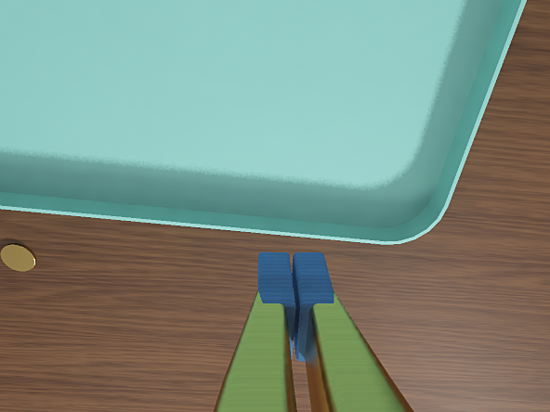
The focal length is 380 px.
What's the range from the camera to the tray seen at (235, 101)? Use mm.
184 mm.

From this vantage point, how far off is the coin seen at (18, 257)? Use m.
0.227 m.

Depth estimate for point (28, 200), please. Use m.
0.200 m.

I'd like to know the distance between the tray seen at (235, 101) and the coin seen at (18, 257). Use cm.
16.5 cm.

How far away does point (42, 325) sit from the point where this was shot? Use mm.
257 mm.

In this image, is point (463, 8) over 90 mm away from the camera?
Yes.

